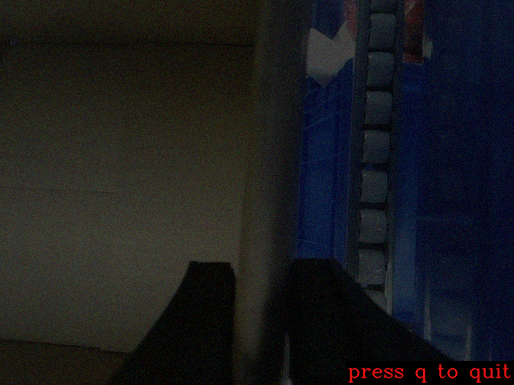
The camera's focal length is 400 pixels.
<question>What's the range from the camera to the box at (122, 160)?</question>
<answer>About 13.2 inches</answer>
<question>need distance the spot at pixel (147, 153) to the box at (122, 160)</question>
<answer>About 0.9 inches</answer>
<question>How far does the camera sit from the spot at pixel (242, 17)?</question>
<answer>About 11.2 inches</answer>
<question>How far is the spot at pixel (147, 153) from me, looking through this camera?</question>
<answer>About 13.1 inches</answer>
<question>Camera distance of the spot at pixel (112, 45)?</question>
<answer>About 13.8 inches</answer>
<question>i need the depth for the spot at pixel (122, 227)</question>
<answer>About 13.1 inches</answer>
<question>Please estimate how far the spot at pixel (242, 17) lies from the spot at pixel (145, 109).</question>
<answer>About 4.4 inches</answer>
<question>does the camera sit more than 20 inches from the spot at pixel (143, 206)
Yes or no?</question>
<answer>No</answer>
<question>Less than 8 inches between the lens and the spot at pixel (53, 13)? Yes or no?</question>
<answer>No</answer>
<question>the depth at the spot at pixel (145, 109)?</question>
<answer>About 13.2 inches</answer>
